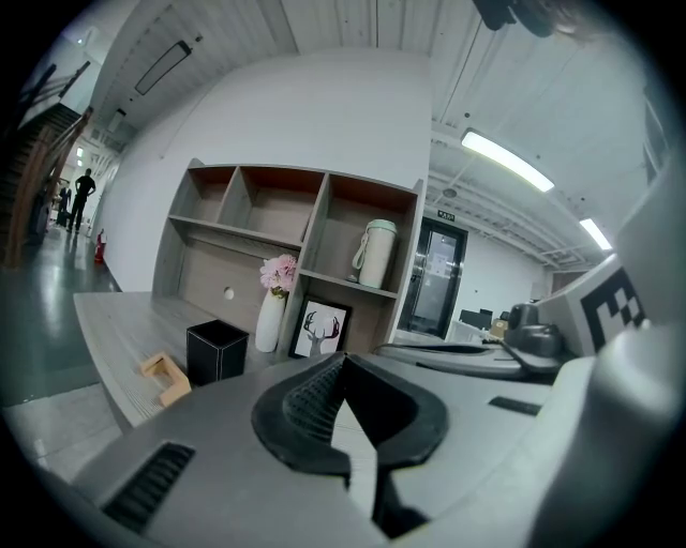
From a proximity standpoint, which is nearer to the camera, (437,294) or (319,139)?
(319,139)

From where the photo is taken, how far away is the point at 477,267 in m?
2.84

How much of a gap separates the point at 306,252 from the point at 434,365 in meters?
0.36

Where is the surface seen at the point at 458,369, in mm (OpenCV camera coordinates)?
(62, 51, 67)

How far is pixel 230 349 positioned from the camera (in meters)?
0.24

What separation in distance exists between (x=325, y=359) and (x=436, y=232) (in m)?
3.72

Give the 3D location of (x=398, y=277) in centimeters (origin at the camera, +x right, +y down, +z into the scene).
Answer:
(14.4, 1.0, 39.7)

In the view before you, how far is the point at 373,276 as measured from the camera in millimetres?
431

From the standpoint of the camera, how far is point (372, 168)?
52.8 centimetres

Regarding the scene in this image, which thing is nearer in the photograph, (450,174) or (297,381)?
(297,381)

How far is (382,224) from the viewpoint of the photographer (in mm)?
423

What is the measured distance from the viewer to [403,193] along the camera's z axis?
15.37 inches

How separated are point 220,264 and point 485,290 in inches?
166.04

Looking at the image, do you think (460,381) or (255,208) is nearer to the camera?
(460,381)

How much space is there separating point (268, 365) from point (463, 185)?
2.94 meters

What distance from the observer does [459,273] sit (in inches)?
116.32

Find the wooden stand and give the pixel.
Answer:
[164, 378]

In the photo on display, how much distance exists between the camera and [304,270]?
388mm
